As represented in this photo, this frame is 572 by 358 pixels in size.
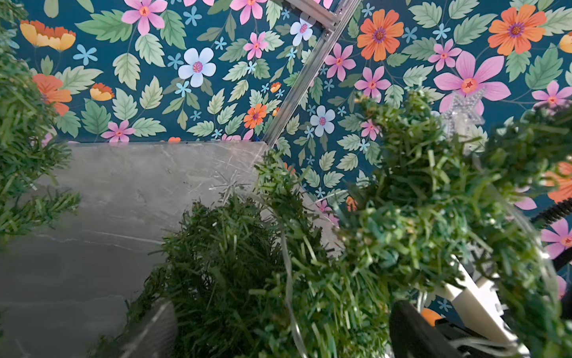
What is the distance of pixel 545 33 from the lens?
19.24 inches

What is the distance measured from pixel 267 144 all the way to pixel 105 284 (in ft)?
1.955

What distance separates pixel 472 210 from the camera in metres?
0.106

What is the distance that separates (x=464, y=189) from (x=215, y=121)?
69.2cm

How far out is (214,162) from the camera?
26.64 inches

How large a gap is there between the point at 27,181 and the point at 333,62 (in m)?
0.736

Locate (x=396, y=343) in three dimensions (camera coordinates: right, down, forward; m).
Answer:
(0.039, 0.053, 0.096)

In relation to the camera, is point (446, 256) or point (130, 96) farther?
point (130, 96)

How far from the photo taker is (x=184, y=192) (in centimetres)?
56.3

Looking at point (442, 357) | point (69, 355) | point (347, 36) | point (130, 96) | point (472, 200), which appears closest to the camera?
point (442, 357)

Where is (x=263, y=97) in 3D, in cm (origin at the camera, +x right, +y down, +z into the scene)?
(-6.8, -22.9, 78.4)

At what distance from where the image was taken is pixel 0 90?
0.141m

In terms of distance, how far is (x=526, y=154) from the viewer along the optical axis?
0.341 ft

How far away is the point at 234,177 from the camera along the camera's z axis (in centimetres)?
68.2

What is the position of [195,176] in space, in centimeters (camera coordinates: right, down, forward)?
(-20.7, -0.8, 61.4)

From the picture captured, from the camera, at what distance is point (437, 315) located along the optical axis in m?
0.321

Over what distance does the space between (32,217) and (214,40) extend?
0.463 meters

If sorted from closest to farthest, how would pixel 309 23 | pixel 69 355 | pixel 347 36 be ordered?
pixel 69 355 → pixel 309 23 → pixel 347 36

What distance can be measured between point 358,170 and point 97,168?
624mm

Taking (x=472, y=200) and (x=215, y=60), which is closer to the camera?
(x=472, y=200)

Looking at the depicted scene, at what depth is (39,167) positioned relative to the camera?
0.693 ft

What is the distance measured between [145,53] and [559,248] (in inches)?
34.79

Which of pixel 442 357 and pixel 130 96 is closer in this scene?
pixel 442 357
